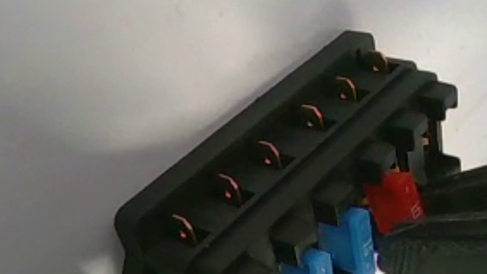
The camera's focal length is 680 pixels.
**I need the width of the red fuse. Report lengths in centimeters. Answer in a sentence.**
The breadth of the red fuse is about 1.1 centimeters.

